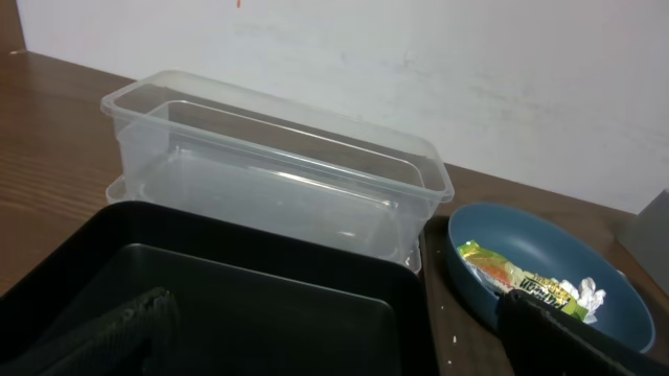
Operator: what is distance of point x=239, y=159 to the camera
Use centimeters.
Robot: 29.7 cm
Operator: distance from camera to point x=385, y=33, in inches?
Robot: 20.3 in
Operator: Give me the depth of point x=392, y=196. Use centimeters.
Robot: 31.2 cm
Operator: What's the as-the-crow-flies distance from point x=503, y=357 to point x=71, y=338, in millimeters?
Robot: 323 mm
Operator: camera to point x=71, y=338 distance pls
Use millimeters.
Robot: 67 mm
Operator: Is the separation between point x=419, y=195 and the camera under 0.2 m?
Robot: nope
